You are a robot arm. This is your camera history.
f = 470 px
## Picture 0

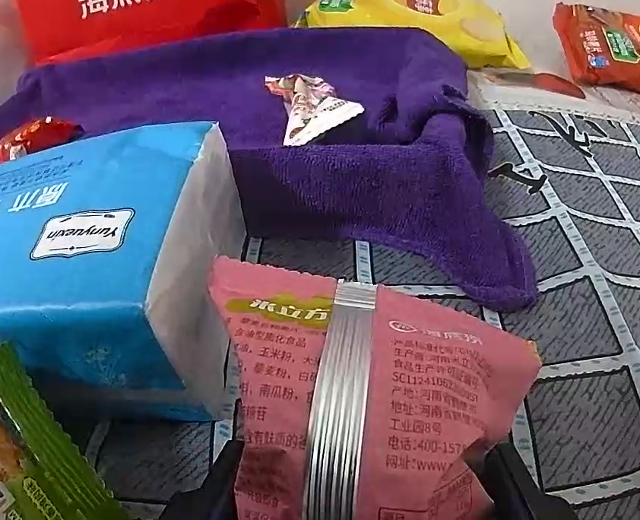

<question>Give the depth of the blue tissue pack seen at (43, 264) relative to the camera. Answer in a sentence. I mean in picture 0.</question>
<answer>The distance from the camera to the blue tissue pack seen at (43, 264) comes out to 101 mm.</answer>
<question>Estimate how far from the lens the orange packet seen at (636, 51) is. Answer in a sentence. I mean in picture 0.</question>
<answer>The orange packet seen at (636, 51) appears at a camera distance of 321 mm.</answer>
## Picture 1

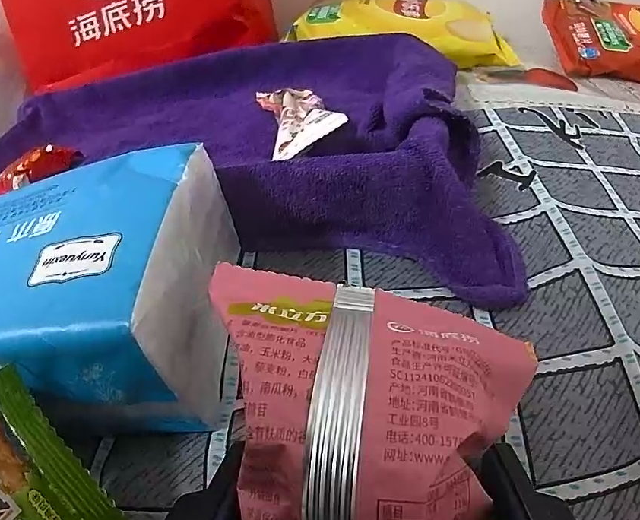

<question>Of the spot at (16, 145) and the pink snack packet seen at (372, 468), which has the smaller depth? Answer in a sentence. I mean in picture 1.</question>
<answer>For the spot at (16, 145) versus the pink snack packet seen at (372, 468), closer to the camera is the pink snack packet seen at (372, 468).</answer>
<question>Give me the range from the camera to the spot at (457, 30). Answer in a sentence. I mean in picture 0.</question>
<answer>The range from the camera to the spot at (457, 30) is 330 mm.</answer>
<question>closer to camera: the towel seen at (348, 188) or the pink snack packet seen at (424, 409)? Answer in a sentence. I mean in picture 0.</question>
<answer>In the depth comparison of the towel seen at (348, 188) and the pink snack packet seen at (424, 409), the closer one is the pink snack packet.</answer>
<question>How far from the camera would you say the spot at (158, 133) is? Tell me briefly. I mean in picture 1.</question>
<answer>The spot at (158, 133) sits 307 mm from the camera.</answer>
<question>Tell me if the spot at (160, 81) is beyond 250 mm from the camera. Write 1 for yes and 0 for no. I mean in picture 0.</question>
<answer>1</answer>
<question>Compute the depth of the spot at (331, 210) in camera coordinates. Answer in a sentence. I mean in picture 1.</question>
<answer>The spot at (331, 210) appears at a camera distance of 174 mm.</answer>
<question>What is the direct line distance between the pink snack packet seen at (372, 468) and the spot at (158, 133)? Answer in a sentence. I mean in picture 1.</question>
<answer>The distance separating the pink snack packet seen at (372, 468) and the spot at (158, 133) is roughly 294 mm.</answer>
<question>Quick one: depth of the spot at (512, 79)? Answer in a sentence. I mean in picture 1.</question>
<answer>The spot at (512, 79) has a depth from the camera of 323 mm.</answer>
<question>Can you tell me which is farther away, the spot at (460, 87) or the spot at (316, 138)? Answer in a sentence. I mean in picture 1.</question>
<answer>Out of the spot at (460, 87) and the spot at (316, 138), the one further from the camera is the spot at (460, 87).</answer>
